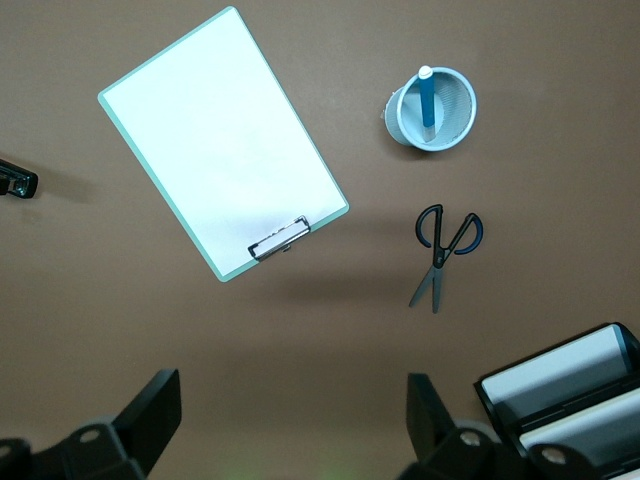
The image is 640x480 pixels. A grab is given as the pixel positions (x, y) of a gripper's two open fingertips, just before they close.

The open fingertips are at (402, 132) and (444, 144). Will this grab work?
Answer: No

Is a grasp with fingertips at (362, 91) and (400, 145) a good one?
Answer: No

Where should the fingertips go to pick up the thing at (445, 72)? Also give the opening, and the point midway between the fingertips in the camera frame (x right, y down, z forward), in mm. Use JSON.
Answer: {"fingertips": [[422, 62], [479, 110]], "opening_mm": 90, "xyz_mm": [152, -182, 452]}

